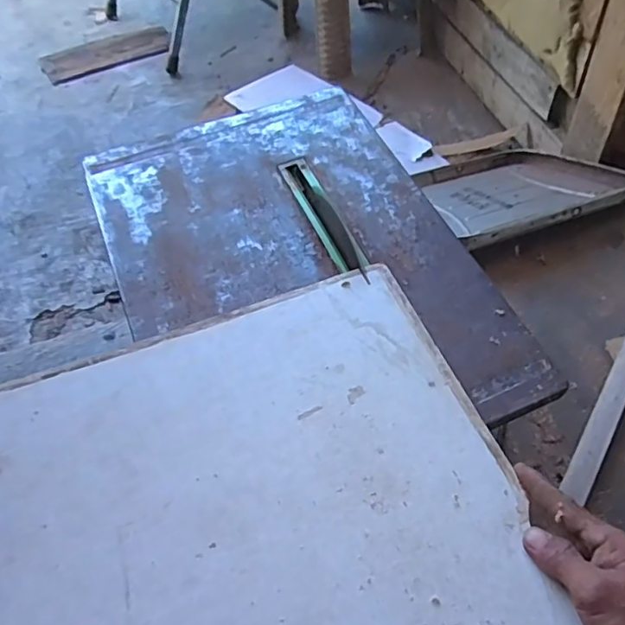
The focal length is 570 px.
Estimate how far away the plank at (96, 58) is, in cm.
149.9
